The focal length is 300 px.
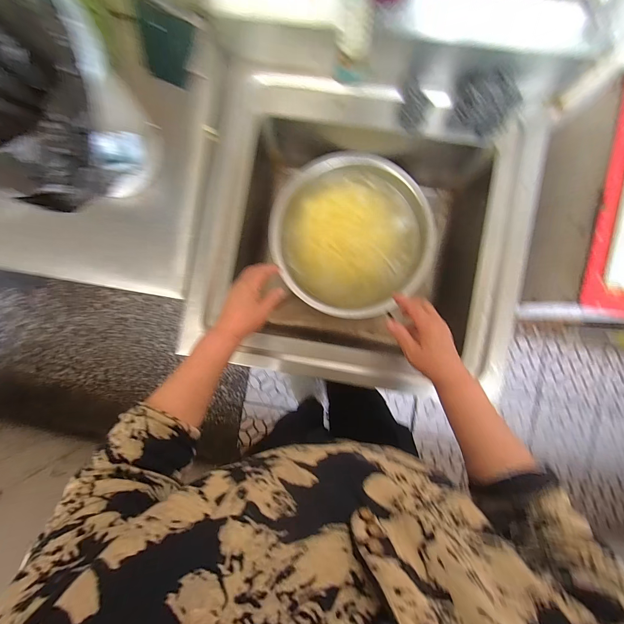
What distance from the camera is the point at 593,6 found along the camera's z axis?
1.279 feet

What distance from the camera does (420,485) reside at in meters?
0.269

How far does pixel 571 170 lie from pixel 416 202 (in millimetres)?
281

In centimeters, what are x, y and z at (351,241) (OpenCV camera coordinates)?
(9.4, -16.6, 70.2)

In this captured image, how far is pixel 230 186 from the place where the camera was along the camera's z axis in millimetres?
558

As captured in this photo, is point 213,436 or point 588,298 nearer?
point 588,298

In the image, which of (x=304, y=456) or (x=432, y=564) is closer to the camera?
(x=432, y=564)

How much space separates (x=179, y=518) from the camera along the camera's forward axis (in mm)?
228

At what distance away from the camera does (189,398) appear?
0.368 m

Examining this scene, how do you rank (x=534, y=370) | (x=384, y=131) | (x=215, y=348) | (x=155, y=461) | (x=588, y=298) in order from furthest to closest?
1. (x=534, y=370)
2. (x=384, y=131)
3. (x=588, y=298)
4. (x=215, y=348)
5. (x=155, y=461)

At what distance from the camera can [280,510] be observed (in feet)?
0.765

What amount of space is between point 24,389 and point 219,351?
4.968 feet

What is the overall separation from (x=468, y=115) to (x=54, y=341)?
5.967 feet

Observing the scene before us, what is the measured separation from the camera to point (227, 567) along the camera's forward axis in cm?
19.5

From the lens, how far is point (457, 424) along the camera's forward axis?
0.382 meters

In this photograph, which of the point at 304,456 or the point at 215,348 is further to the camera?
the point at 215,348

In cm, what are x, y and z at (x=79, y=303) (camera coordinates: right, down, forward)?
(-110.5, -3.8, 141.1)

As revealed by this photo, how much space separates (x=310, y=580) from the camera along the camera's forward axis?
7.35 inches

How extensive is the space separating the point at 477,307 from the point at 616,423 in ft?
4.314

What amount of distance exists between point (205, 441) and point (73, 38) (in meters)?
1.335

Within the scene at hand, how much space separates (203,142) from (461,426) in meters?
0.634

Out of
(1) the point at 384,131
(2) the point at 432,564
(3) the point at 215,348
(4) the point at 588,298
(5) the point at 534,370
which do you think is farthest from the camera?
(5) the point at 534,370

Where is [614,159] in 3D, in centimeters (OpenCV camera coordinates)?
(49.1, -24.8, 48.3)
